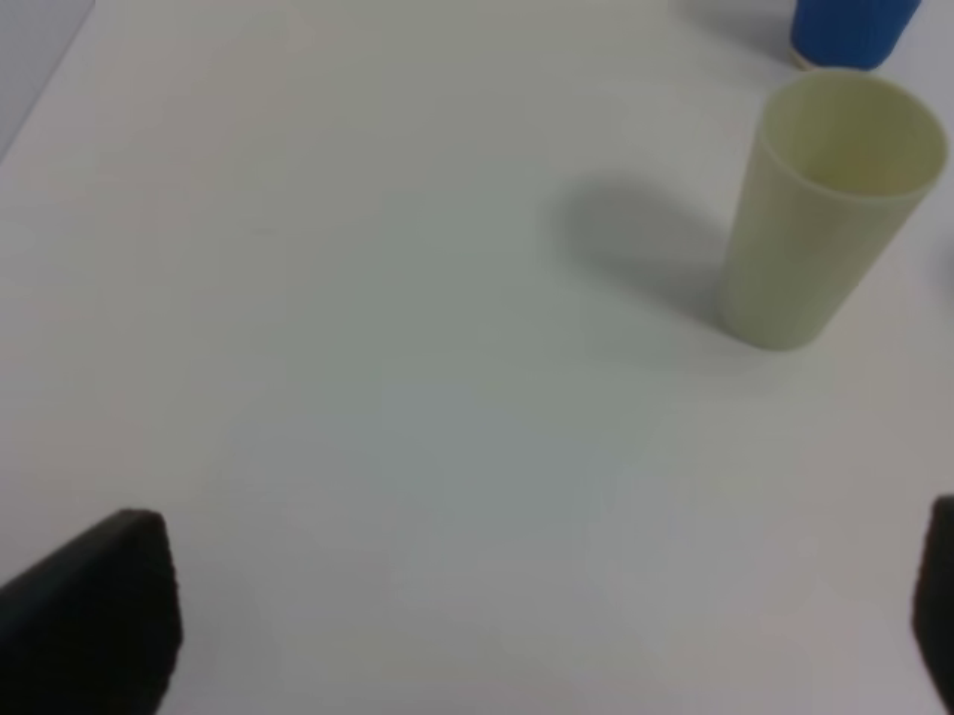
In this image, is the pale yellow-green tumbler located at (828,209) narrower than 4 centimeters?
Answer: No
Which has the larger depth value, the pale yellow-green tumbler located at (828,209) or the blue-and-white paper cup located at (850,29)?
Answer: blue-and-white paper cup
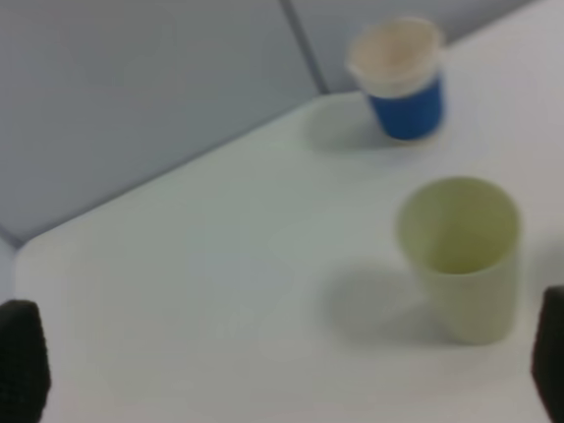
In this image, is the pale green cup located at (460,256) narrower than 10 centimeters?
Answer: Yes
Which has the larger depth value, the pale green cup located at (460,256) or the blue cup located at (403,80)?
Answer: blue cup
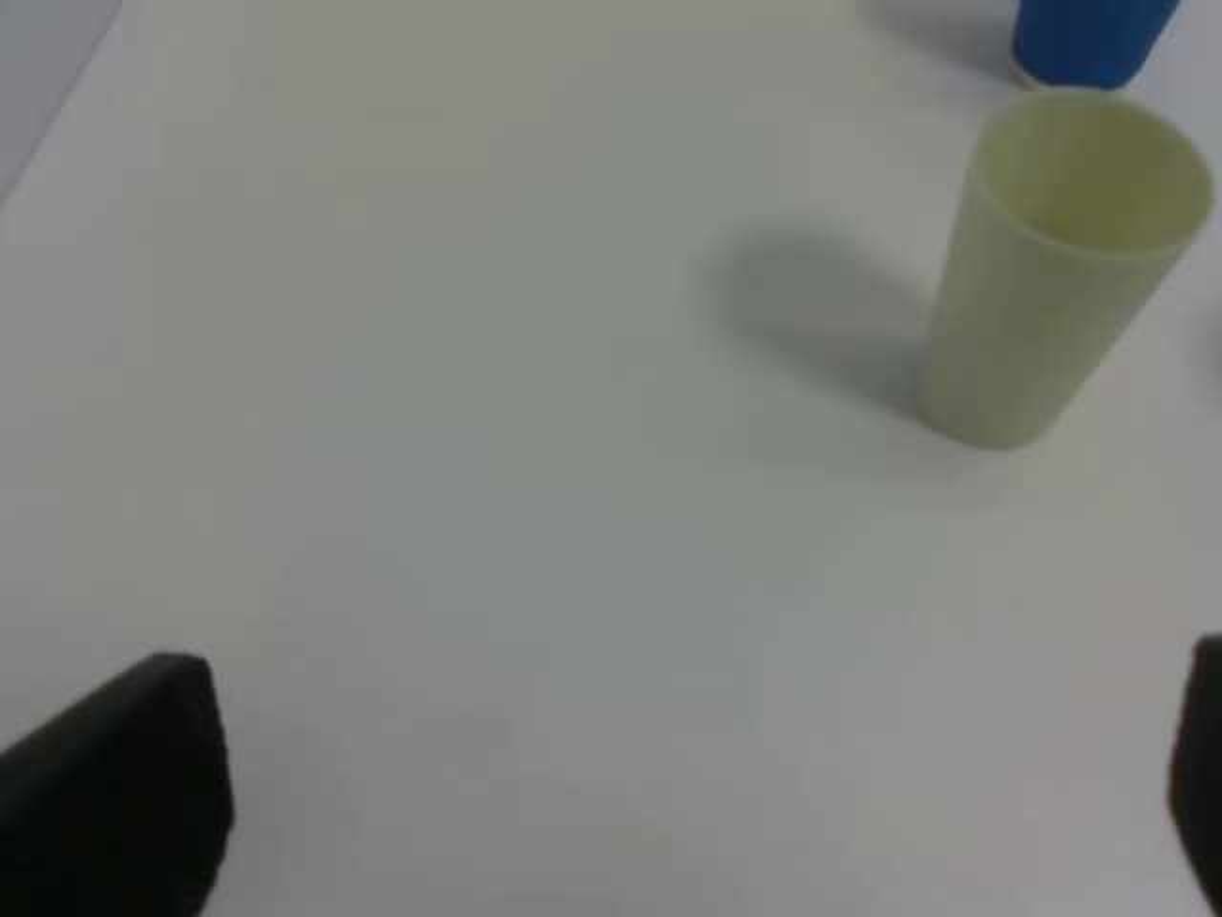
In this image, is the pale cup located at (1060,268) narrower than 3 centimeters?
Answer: No
